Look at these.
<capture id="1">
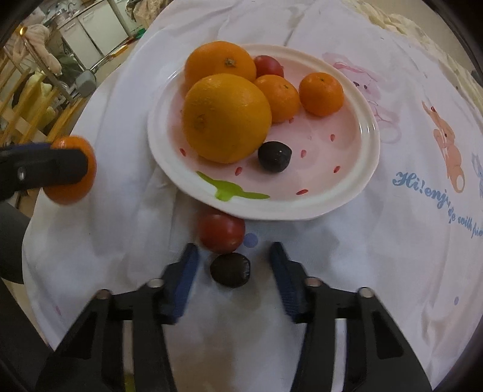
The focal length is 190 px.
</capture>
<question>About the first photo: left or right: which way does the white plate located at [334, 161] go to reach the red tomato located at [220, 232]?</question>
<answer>left</answer>
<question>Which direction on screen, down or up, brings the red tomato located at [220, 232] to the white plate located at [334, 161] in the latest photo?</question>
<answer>up</answer>
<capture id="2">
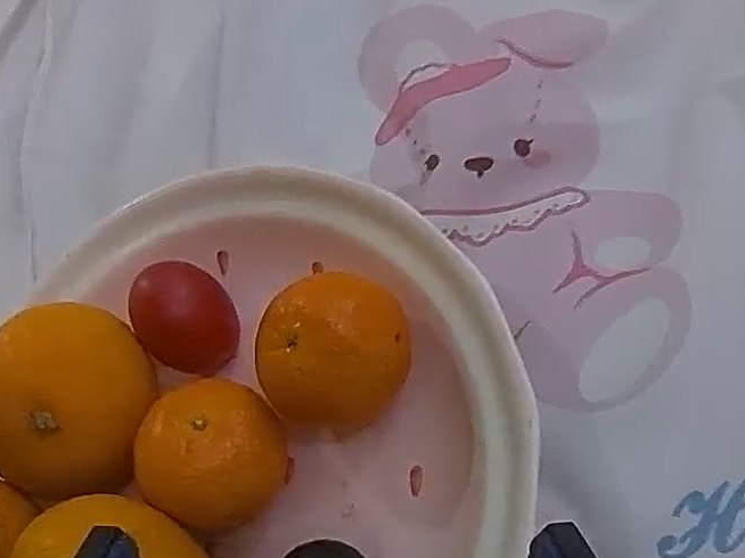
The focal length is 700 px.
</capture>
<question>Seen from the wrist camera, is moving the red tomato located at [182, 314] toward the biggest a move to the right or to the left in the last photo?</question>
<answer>left</answer>
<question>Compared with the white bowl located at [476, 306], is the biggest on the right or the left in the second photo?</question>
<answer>left</answer>
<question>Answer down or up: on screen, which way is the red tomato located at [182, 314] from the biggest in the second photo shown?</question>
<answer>up</answer>
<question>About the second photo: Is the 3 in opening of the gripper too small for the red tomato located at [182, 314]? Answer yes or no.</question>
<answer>no</answer>
